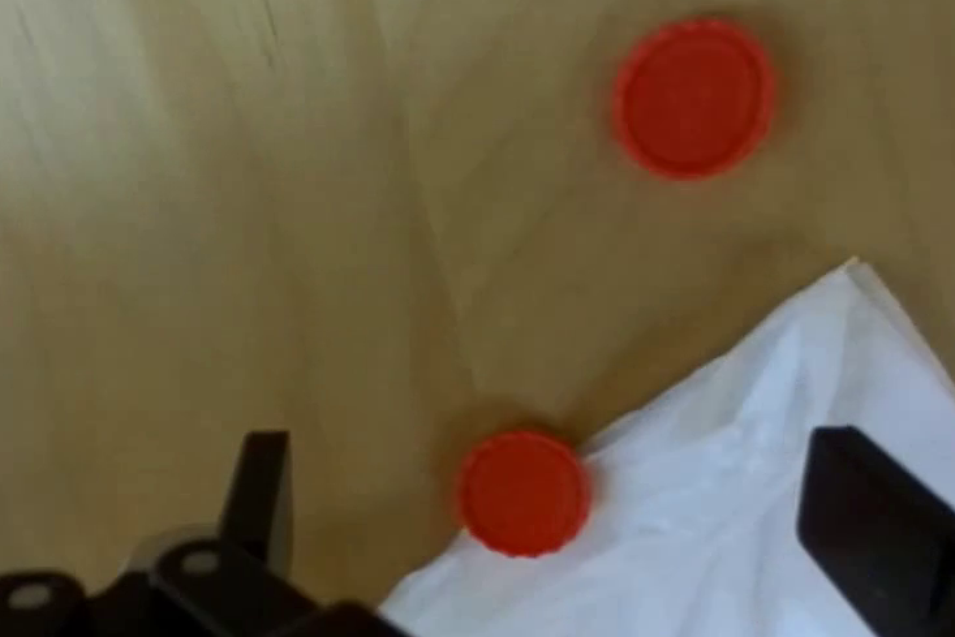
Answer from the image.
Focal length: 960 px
Input: Tell me the width of the red disc in the real world.
(A) 6.6 centimeters
(B) 3.2 centimeters
Output: B
Input: what is distance of the white crumpled napkin to the camera
(A) 13.5 centimeters
(B) 4.4 centimeters
(C) 7.7 centimeters
(D) 23.7 centimeters
Output: D
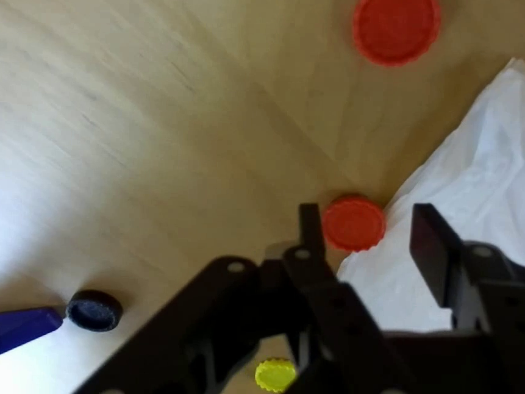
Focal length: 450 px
Input: Tell me the width of the black disc at (x=94, y=310) in the real world.
(A) 4.7 centimeters
(B) 2.0 centimeters
(C) 3.1 centimeters
(D) 1.3 centimeters
Output: C
Input: what is distance of the yellow disc at (x=274, y=376) to the camera
(A) 191.1 centimeters
(B) 30.7 centimeters
(C) 56.5 centimeters
(D) 103.9 centimeters
Output: B
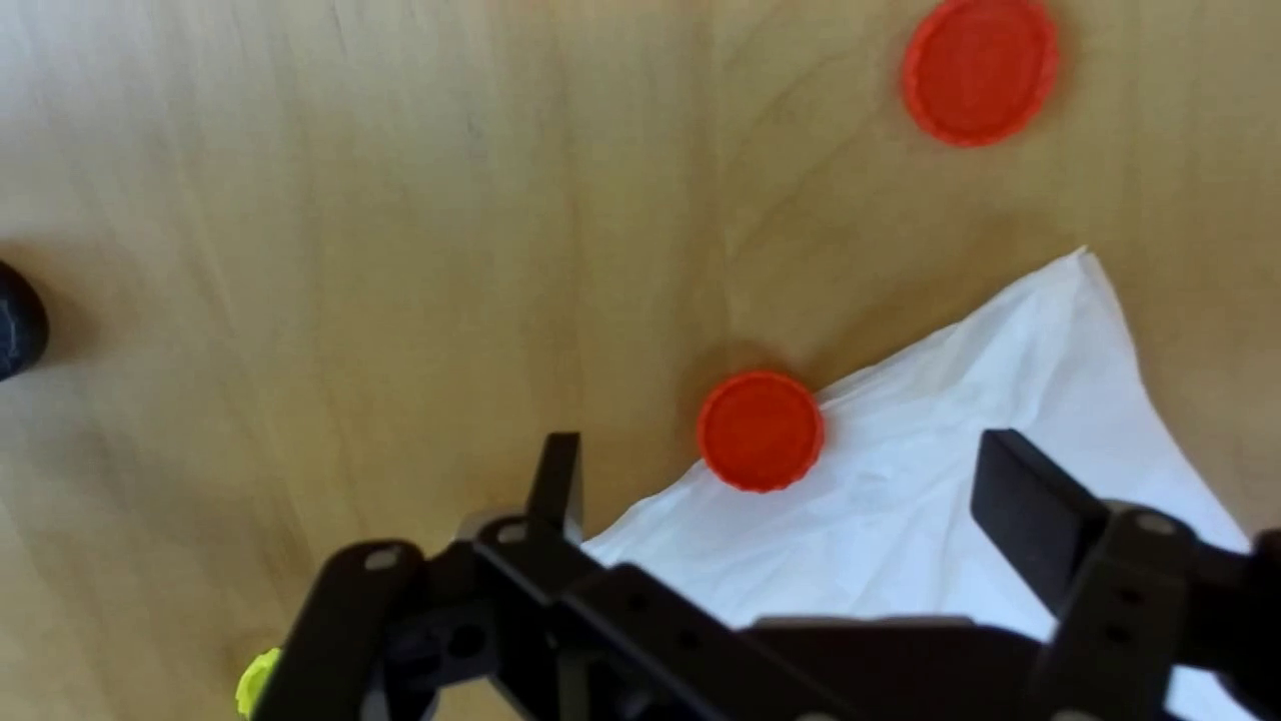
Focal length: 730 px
Input: what is distance of the crumpled white napkin to the camera
(A) 20.6 centimeters
(B) 9.8 centimeters
(C) 91.3 centimeters
(D) 43.4 centimeters
Output: A
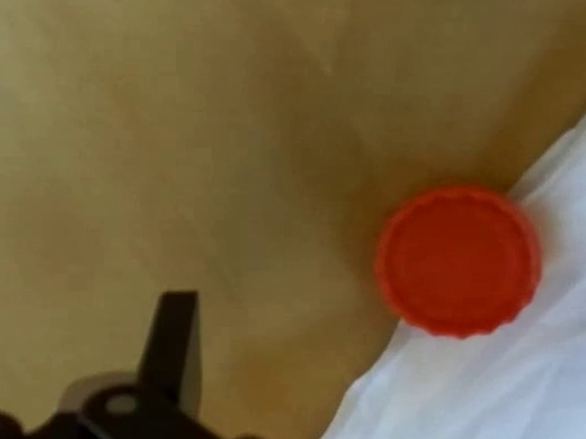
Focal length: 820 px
Input: what is distance of the red disc to the camera
(A) 9.1 centimeters
(B) 5.2 centimeters
(C) 28.6 centimeters
(D) 16.2 centimeters
Output: D
